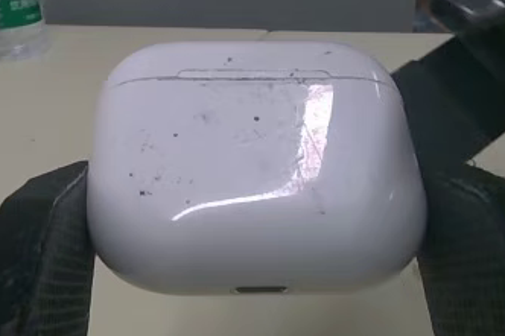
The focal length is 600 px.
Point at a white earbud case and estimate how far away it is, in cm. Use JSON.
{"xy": [258, 166], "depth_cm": 8.3}
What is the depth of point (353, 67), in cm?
9.4
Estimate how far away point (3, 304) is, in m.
0.06
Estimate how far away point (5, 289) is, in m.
0.06
